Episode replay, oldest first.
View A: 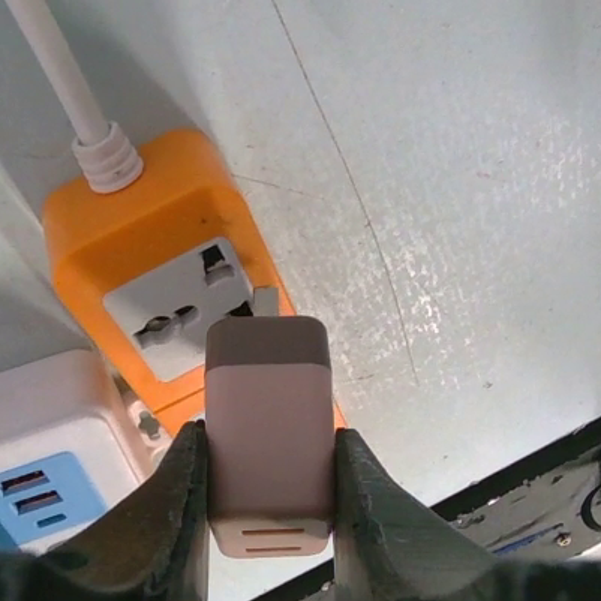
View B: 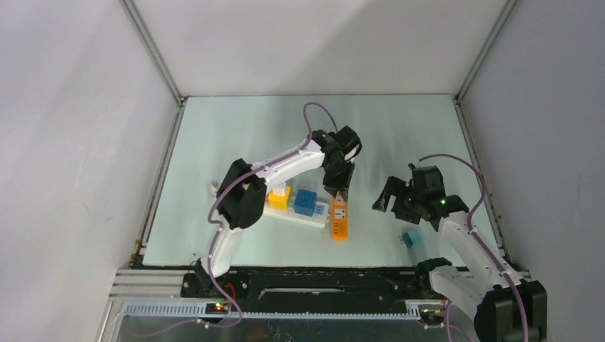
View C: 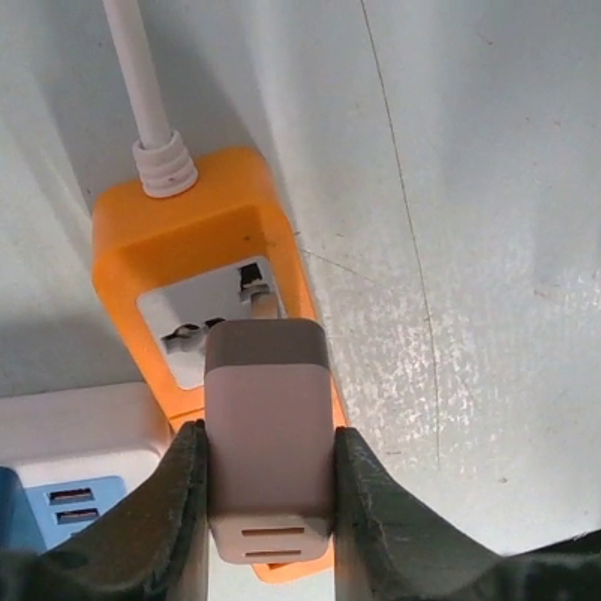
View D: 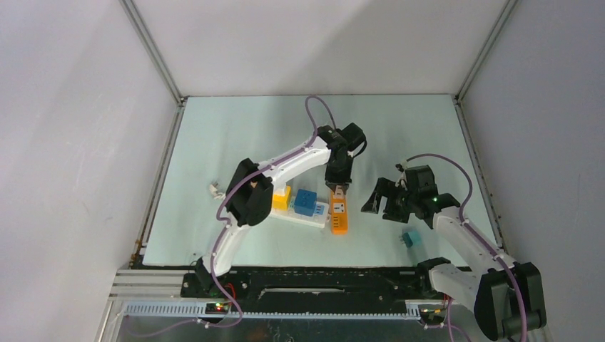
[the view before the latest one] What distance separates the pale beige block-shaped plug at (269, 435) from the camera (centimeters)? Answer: 12.8 cm
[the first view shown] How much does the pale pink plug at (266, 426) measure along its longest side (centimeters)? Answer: 5.2 cm
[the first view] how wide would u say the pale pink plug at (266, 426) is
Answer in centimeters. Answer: 2.5 cm
